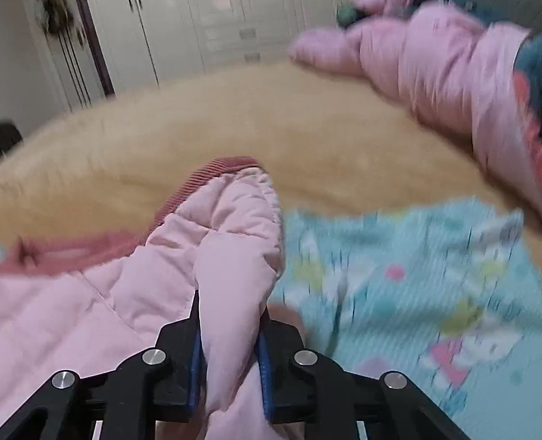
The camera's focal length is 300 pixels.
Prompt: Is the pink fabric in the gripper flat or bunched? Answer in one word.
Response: Bunched

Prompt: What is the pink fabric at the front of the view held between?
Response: It is held between the two black jaws of the gripper.

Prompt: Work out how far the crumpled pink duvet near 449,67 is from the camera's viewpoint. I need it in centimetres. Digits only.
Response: 42.1

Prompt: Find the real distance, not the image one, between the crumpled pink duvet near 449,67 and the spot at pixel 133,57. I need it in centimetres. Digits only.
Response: 230.1

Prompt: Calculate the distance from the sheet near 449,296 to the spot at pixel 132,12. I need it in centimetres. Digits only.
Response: 252.2

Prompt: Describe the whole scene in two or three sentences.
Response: A black gripper is holding up a piece of pale pink fabric with a darker pink edge above a tan surface. Beside it lies a light blue cloth with a colourful print, and more bunched pink fabric sits at the upper right. A pale panelled surface is blurred in the background.

